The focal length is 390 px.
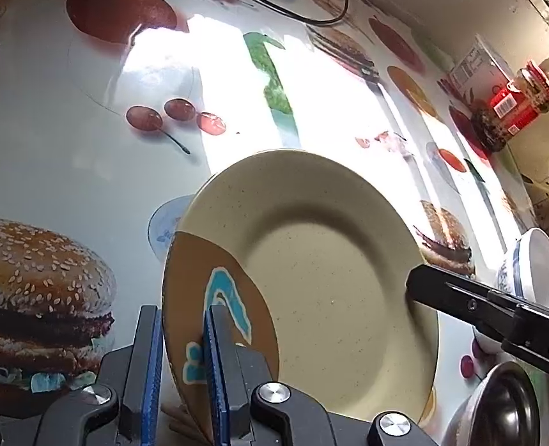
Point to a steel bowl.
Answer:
[502,423]

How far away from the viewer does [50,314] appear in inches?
5.42

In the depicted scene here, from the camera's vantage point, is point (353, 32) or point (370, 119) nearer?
point (370, 119)

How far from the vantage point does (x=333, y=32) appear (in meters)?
0.39

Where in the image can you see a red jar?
(524, 100)

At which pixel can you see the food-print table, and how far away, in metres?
(29, 110), 0.169 metres

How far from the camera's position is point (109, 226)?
0.553 ft

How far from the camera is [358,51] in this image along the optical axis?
0.40 m

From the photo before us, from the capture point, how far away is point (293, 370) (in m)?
0.15

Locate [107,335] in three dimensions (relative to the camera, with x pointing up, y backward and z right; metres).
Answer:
(-0.047, -0.148, -0.068)

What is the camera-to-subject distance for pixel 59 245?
0.498 ft

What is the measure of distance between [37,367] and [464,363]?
285 mm

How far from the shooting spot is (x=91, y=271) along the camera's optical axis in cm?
15.5

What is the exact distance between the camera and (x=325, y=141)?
28.1 centimetres

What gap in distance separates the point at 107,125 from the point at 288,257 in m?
0.12

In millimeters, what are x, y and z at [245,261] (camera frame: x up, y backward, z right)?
(-15, -152, -11)

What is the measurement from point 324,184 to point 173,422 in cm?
12.4

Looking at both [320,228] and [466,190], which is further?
[466,190]

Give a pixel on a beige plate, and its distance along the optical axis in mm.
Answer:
(316, 276), 169 mm

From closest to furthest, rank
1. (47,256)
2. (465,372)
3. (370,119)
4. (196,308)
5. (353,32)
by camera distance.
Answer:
1. (196,308)
2. (47,256)
3. (465,372)
4. (370,119)
5. (353,32)

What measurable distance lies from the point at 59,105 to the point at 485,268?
374 mm
